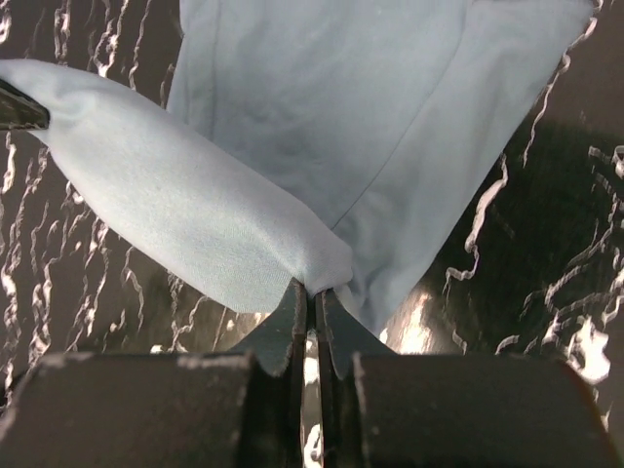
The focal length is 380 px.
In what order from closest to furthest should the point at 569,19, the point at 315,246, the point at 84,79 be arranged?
the point at 315,246, the point at 84,79, the point at 569,19

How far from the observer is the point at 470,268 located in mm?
259

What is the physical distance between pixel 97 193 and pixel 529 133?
25.1 centimetres

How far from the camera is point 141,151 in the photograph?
166 millimetres

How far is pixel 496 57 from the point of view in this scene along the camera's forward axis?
23.7 cm

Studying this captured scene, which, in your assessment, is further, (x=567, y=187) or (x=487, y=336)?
(x=487, y=336)

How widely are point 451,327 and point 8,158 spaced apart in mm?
478

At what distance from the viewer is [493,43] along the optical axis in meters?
0.237

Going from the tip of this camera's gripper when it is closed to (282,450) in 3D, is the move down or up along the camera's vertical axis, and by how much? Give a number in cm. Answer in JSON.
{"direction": "down", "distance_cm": 2.1}

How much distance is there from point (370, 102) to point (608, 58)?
0.466 ft

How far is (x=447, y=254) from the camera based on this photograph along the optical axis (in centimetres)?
26.3

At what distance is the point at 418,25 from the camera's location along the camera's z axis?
0.823ft

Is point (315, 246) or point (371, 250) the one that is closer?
point (315, 246)

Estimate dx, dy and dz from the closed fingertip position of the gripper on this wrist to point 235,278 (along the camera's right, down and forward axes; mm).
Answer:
(-31, -3, 8)

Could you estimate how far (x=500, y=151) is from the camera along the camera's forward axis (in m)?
0.247

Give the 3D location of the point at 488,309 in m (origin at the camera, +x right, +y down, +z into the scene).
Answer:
(0.117, 0.048, 0.256)

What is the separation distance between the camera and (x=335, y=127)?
0.275 meters

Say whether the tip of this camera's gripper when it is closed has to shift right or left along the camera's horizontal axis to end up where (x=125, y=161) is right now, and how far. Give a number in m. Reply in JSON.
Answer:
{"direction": "left", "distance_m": 0.083}

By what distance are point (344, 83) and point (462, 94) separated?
0.265ft

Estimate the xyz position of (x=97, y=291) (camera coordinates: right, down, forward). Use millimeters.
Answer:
(-219, 53, 379)

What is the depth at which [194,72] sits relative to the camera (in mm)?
311

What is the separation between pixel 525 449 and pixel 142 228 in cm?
16.8

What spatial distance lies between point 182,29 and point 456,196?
26.2cm

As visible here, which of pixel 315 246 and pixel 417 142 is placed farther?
pixel 417 142

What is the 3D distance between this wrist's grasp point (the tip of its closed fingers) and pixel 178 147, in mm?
83

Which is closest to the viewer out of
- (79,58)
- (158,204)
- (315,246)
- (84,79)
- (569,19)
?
(315,246)

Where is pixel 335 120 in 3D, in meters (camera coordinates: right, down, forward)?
(0.014, -0.085, 0.275)
